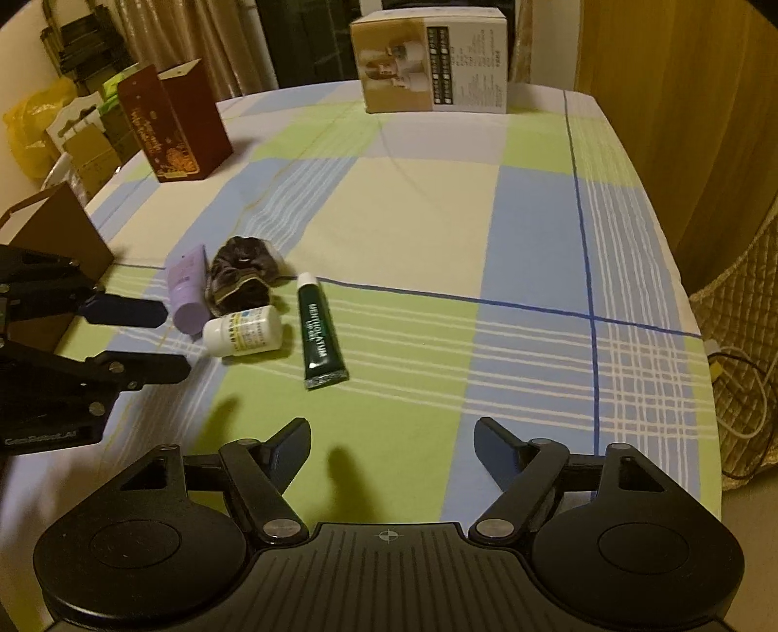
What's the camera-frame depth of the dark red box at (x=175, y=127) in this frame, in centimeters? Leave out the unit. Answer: 32.4
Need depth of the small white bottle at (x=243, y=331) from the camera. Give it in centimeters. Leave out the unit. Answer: 21.1
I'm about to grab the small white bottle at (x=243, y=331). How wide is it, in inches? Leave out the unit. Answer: 1.1
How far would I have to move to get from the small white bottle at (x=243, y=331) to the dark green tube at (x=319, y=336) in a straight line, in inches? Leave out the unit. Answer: 1.9
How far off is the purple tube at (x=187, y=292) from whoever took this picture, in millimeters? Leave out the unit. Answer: 235
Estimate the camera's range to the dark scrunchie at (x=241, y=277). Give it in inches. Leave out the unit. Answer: 8.8
